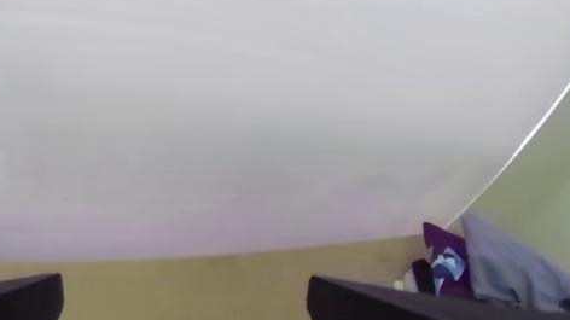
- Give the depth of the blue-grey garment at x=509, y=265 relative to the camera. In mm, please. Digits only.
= 614
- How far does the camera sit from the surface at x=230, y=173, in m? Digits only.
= 0.625
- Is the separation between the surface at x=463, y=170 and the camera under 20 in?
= No
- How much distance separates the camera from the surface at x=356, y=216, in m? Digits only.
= 0.903
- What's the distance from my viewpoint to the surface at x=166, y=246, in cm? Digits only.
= 69.6
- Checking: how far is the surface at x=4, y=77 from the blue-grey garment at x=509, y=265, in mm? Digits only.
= 765
